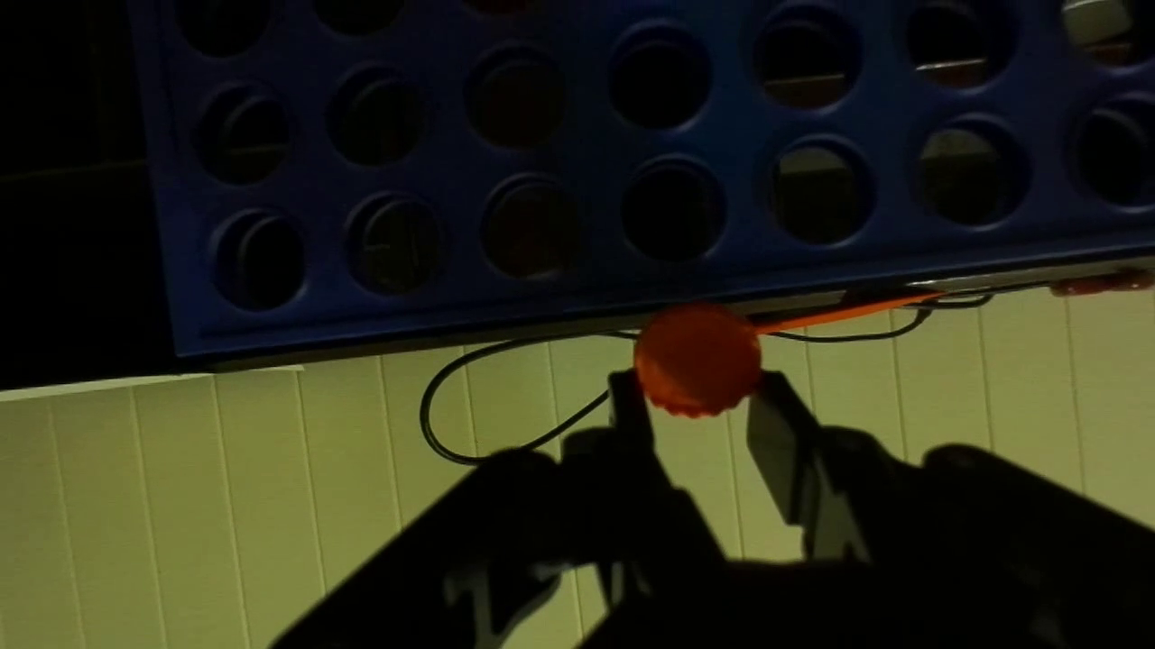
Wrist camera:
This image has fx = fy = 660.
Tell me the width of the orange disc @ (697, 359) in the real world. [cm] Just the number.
3.0
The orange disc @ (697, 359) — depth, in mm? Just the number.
159
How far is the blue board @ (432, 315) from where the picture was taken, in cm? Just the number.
16.3
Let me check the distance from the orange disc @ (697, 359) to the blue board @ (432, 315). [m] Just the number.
0.066
